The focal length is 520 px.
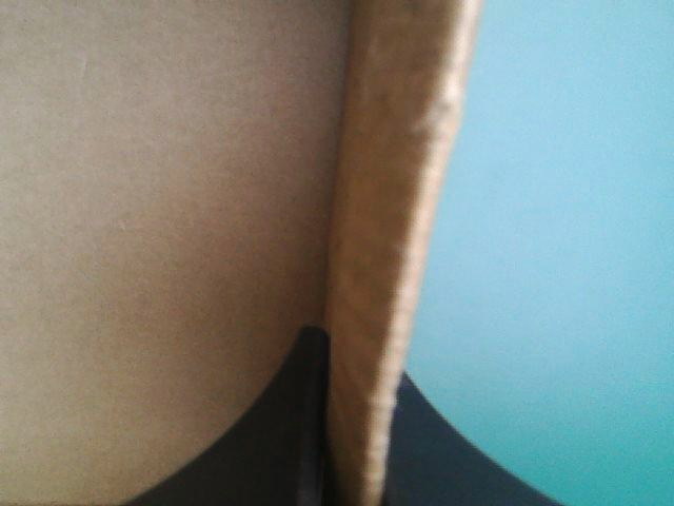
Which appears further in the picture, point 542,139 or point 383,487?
point 542,139

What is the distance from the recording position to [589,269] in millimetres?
159

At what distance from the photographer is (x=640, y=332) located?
16.8 cm

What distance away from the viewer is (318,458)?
7.0 cm

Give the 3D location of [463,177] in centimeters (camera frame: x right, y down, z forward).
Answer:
(3.6, -1.4, 14.5)

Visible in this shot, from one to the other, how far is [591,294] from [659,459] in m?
0.07

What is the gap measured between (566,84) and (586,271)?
0.06 metres

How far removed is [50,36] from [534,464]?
0.585ft

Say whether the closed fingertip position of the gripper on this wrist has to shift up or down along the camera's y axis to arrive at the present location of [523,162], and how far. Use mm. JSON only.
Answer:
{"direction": "up", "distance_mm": 51}

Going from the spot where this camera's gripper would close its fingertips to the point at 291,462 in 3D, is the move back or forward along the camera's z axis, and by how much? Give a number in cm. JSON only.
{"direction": "back", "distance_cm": 5.4}

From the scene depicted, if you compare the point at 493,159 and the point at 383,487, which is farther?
the point at 493,159

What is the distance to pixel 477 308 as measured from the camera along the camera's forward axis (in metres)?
0.15

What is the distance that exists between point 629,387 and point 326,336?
0.381 feet

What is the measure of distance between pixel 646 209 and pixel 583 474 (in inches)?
3.47

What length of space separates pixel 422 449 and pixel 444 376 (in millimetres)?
88

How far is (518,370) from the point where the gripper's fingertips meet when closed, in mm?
68

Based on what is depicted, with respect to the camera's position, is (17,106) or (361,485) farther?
(17,106)

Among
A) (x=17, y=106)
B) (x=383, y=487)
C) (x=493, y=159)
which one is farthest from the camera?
(x=493, y=159)

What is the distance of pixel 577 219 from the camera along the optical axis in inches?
6.11

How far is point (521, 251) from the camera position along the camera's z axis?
153 mm

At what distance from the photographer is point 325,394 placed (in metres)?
0.10

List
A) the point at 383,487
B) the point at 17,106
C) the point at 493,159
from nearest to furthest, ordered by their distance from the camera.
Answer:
the point at 383,487, the point at 17,106, the point at 493,159

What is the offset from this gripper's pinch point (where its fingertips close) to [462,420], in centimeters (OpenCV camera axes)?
(3.7, 2.6, 3.7)

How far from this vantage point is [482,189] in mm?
147

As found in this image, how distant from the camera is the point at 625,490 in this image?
176 millimetres

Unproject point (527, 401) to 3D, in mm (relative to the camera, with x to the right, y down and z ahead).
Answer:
(60, 54, 163)

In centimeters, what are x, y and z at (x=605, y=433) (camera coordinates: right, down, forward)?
(8.8, 6.7, 17.1)
